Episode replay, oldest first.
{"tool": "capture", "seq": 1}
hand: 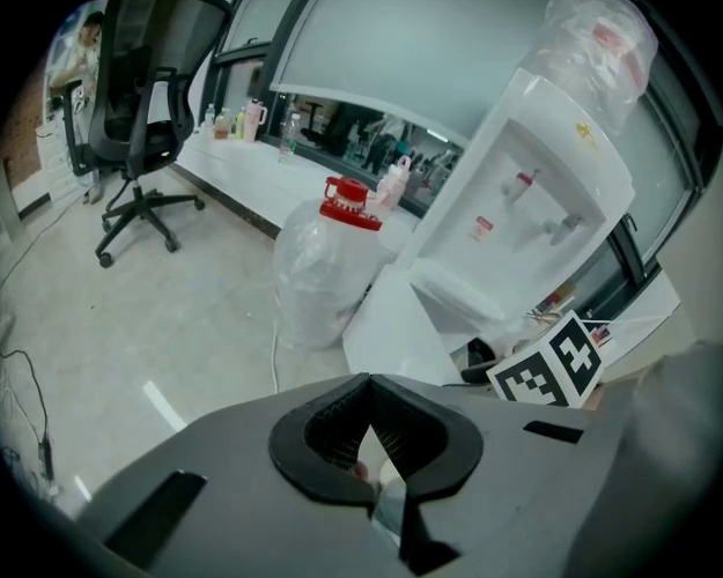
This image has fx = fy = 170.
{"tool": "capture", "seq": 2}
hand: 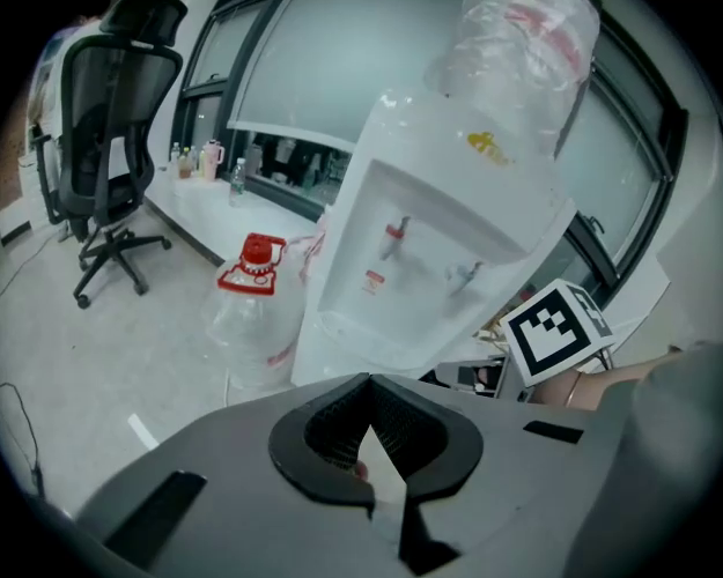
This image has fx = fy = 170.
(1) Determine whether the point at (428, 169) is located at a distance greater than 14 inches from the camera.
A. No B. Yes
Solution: A.
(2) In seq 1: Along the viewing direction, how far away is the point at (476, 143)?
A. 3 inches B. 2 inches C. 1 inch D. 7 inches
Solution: D.
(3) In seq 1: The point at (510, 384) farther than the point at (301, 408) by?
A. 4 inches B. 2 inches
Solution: B.
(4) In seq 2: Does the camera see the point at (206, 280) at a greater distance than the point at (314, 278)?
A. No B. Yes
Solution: B.
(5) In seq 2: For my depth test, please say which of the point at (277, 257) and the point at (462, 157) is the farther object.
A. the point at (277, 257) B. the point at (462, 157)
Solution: A.
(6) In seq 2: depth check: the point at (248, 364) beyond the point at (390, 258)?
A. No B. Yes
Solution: B.
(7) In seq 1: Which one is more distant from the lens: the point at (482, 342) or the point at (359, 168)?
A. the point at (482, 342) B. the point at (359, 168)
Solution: B.
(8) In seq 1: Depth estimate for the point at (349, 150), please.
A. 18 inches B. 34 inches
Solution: B.
